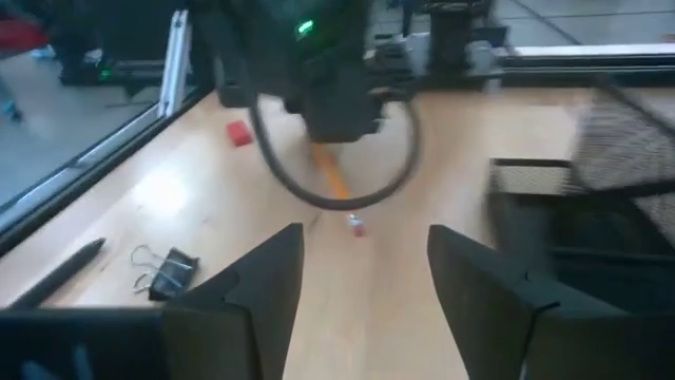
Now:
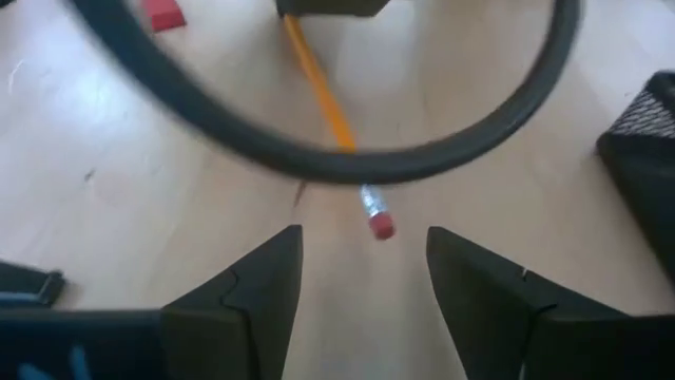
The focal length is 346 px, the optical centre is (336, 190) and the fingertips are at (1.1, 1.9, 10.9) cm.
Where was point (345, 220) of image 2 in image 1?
[341, 231]
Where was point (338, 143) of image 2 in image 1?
[340, 195]
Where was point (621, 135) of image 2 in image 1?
[491, 193]
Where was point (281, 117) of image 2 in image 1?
[309, 184]
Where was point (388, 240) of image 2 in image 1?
[363, 237]
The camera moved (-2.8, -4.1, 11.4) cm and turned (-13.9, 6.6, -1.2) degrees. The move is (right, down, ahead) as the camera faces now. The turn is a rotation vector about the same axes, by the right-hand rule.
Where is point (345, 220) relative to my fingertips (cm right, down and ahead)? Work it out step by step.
Same point in image 1: (341, 231)
Lens distortion: small
Without the rotation = (341, 231) rotated by (13.9, -6.6, 1.2) degrees = (301, 146)
Disparity in y = 146 - 220 = -74 px
Pixels from centre = 146 - 190 = -44 px
Depth = (focal length × move down - pixels from centre × move ahead) / disparity = (346 × (-4.1) - (-44) × 11.4) / (-74) = (-1418.6 - (-501.6)) / (-74) = -917 / (-74) = 12.4 cm
Right of the camera = (x - centre x) × depth / focal length = (345 - 336) × 12.4 / 346 = 0.3 cm
Down from the camera = (y - centre y) × depth / focal length = (220 - 190) × 12.4 / 346 = 1.1 cm
From the fingertips = (right, down, depth) - fingertips = (0.3, 1.1, 12.4) - (1.1, 1.9, 10.9) = (-0.8, -0.8, 1.5) cm
Would the fingertips close on that exact spot? no
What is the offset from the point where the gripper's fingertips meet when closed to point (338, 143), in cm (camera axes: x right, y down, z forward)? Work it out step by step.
Same point in image 1: (340, 195)
Lens distortion: small
Without the rotation = (340, 195) rotated by (13.9, -6.6, 1.2) degrees = (300, 109)
Disparity in x = 300 - 338 = -38 px
Pixels from centre = 300 - 336 = -36 px
Depth = (focal length × move right - pixels from centre × move ahead) / disparity = (346 × (-2.8) - (-36) × 11.4) / (-38) = (-968.8 - (-410.4)) / (-38) = -558.4 / (-38) = 14.7 cm
Right of the camera = (x - centre x) × depth / focal length = (338 - 336) × 14.7 / 346 = 0.1 cm
Down from the camera = (y - centre y) × depth / focal length = (143 - 190) × 14.7 / 346 = -2.0 cm
From the fingertips = (right, down, depth) - fingertips = (0.1, -2.0, 14.7) - (1.1, 1.9, 10.9) = (-1.0, -3.9, 3.8) cm
Would the fingertips close on that exact spot? no
